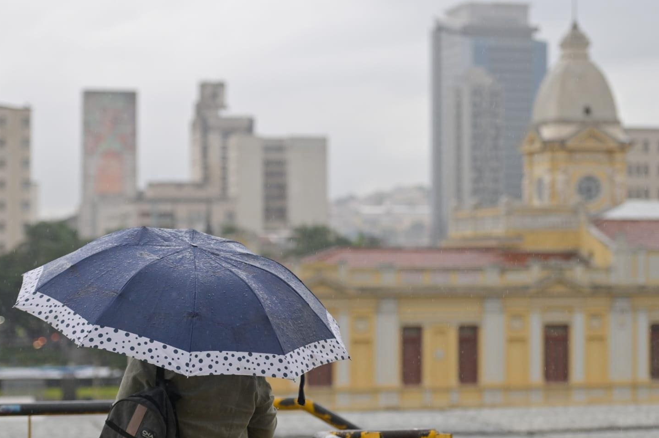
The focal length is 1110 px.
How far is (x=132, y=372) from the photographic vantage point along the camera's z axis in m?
4.01

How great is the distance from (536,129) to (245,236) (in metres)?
13.2

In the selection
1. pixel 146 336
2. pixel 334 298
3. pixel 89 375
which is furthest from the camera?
pixel 89 375

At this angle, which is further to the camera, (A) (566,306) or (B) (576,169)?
(B) (576,169)

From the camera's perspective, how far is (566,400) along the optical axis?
29.9m

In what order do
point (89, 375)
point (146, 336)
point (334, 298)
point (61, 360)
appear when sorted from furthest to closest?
point (61, 360)
point (89, 375)
point (334, 298)
point (146, 336)

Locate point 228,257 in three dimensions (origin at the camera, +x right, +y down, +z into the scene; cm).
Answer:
(-41, 16, 449)

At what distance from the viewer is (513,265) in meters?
31.3

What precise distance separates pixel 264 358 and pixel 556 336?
89.5 feet

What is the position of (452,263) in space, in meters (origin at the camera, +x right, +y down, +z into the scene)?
(3.57, 1.28, 32.29)

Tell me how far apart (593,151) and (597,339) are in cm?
1226

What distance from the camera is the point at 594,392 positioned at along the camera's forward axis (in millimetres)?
30180

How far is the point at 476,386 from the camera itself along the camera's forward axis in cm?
2995

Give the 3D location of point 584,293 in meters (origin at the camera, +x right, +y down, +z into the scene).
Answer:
(7.01, 2.05, 30.58)

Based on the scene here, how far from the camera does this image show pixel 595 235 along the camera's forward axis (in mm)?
34257

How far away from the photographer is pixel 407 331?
3005cm

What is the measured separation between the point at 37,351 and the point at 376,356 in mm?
30632

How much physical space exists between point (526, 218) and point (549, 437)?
16.1 m

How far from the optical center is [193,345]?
4.00m

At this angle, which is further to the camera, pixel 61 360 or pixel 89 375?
pixel 61 360

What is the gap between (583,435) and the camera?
22195 mm

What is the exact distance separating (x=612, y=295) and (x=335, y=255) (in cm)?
833

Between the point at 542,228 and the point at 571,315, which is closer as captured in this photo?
the point at 571,315
